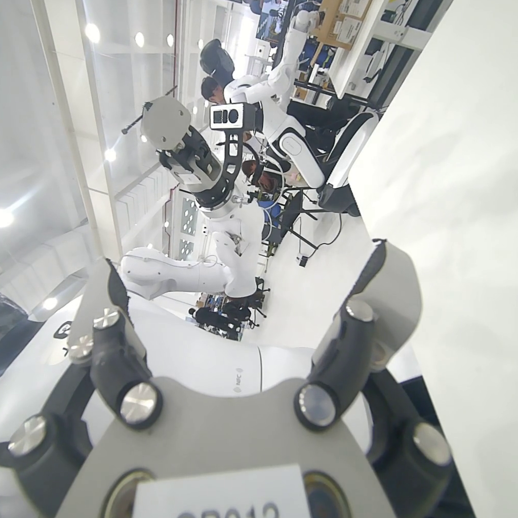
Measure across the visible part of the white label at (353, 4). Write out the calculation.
True span ≈ 10.5 cm
Edge pixels: (342, 1), (366, 8)
Apparent span = sqrt((366 - 342)^2 + (8 - 1)^2) = 25 px
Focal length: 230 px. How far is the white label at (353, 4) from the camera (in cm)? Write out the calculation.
Distance from the camera = focal length * true span / apparent span = 230 * 10.5 / 25 = 96.6 cm
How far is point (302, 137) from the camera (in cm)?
152.3
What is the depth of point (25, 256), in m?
3.138
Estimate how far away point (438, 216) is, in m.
0.273
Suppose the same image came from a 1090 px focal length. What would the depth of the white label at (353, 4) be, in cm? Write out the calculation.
Distance from the camera = focal length * true span / apparent span = 1090 * 10.5 / 25 = 457.8 cm
